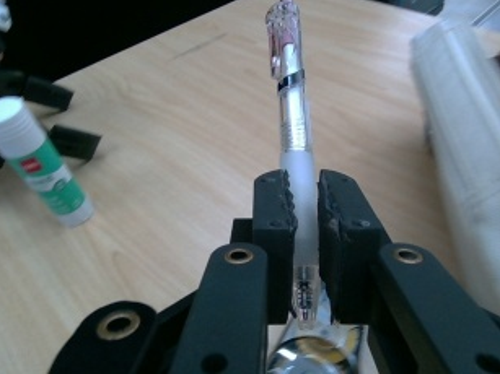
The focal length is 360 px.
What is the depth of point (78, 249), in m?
0.24
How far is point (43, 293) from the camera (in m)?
0.22
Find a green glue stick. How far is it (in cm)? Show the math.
Position in the image: (4, 119)
Edges: (20, 175), (53, 148)
Apparent size = sqrt((53 - 20)^2 + (175 - 148)^2) = 43 px
Real size: about 2.5 cm
Distance = focal length * real size / apparent size = 360 * 2.5 / 43 = 20.9 cm
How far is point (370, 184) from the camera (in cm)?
26.9
